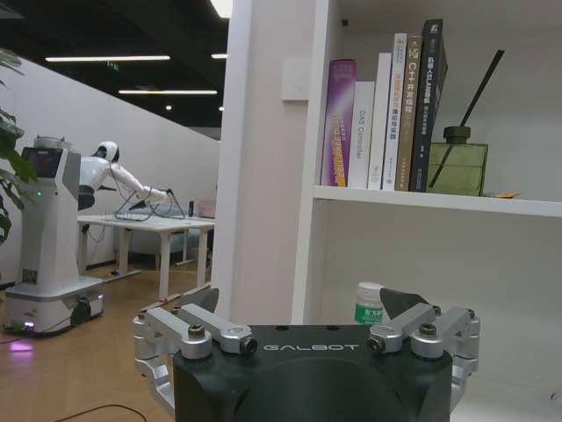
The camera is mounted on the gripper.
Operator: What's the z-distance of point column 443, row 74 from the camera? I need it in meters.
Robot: 0.61 m.
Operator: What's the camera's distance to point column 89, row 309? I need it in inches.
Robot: 100 in.
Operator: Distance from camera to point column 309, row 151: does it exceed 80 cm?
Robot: No.
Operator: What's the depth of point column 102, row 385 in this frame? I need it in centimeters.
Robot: 180 cm.
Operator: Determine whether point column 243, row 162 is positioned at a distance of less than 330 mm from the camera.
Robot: No.
